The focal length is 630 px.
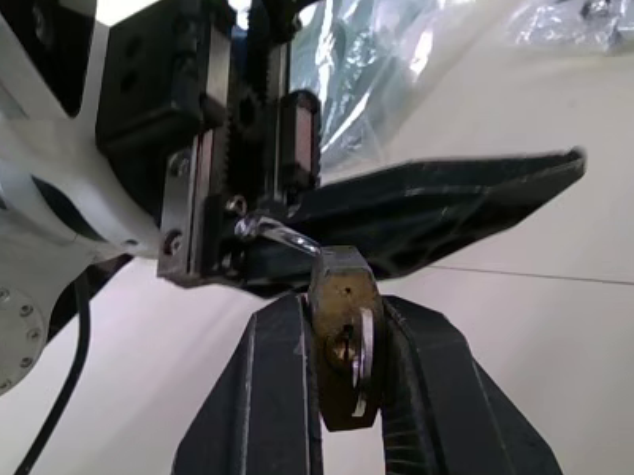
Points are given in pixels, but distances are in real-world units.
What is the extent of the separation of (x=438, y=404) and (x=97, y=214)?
0.10 metres

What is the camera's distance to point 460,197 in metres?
0.12

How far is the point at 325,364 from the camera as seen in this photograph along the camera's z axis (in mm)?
89

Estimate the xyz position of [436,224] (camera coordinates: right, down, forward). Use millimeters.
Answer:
(24, -3, 128)

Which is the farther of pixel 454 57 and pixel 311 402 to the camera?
pixel 454 57

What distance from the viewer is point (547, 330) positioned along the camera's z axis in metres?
0.27

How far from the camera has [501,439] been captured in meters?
0.06

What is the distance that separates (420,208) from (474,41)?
1.455 ft

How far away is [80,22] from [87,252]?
0.08m

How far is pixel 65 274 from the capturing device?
197mm

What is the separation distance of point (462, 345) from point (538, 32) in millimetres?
436

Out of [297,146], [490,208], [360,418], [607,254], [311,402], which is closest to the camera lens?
[311,402]

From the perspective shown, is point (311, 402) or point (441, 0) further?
point (441, 0)

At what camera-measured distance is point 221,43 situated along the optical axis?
149mm

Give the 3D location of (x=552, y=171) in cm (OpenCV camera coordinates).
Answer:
(4.3, -1.2, 11.9)

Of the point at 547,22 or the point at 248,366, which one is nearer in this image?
the point at 248,366

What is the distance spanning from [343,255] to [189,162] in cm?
5.3

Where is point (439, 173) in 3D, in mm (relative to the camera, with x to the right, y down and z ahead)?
(25, -13, 129)

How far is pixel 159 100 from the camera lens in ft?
0.44

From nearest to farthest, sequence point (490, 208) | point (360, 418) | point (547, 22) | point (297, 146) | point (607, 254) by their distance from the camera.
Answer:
1. point (360, 418)
2. point (490, 208)
3. point (297, 146)
4. point (607, 254)
5. point (547, 22)

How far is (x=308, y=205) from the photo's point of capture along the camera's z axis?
14.9cm

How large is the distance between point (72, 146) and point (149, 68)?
0.081 feet

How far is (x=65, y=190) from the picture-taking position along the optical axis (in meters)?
0.14
